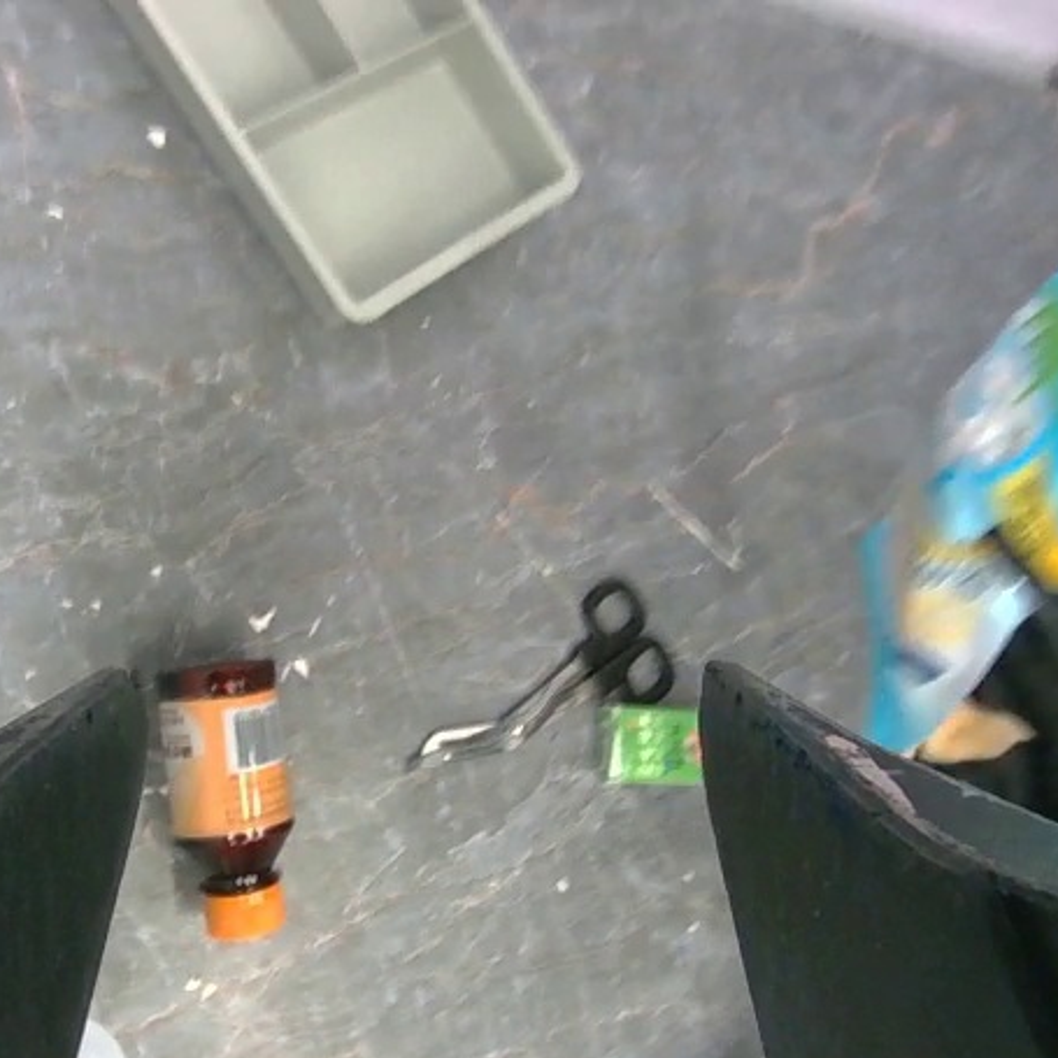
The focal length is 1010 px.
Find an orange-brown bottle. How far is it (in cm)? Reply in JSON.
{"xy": [222, 698], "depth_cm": 35.5}
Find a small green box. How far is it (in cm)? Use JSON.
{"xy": [652, 733], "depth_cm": 46.3}
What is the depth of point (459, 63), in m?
0.47
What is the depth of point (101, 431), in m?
0.39
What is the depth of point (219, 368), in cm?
41.2
